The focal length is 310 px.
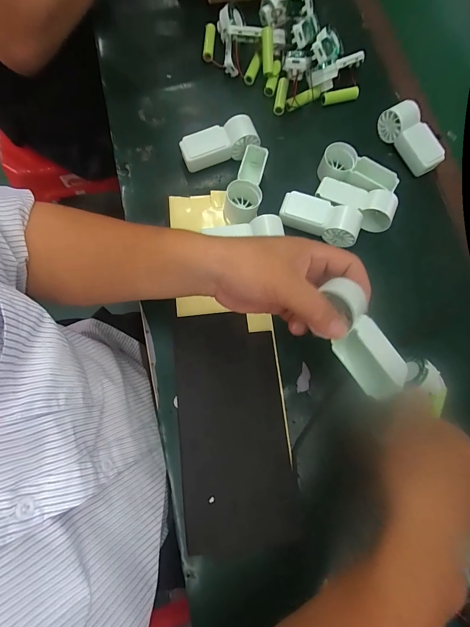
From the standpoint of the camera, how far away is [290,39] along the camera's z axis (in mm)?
411

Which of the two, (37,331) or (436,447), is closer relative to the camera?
(37,331)

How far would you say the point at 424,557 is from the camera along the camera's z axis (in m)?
0.202

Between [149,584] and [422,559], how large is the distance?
7.62 inches

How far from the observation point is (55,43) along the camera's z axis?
1.210 feet

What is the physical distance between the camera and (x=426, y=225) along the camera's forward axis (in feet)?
1.349

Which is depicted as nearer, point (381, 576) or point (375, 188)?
point (381, 576)

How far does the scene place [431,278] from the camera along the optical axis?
1.301ft

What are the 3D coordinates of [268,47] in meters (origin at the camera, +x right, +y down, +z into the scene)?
(0.044, -0.355, 0.420)

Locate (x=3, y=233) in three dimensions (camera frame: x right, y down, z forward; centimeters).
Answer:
(-18.8, -6.5, 25.5)

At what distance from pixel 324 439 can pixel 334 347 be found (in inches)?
5.06

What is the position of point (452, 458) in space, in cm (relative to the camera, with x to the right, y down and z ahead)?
(17.0, 11.3, 24.6)

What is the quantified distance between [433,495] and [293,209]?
0.963ft

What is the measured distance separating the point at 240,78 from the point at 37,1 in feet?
0.779

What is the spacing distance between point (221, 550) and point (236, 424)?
4.35 inches

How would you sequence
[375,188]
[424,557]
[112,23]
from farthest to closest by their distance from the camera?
[112,23] → [375,188] → [424,557]

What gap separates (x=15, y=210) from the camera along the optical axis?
26.2 cm

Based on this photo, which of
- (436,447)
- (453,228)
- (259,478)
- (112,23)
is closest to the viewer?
(436,447)

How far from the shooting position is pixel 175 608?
0.785 meters

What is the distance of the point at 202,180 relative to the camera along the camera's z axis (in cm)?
41.0

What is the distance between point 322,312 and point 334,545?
0.222 meters

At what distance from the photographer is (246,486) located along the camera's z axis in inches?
12.20

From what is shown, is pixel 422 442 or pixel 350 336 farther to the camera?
pixel 422 442
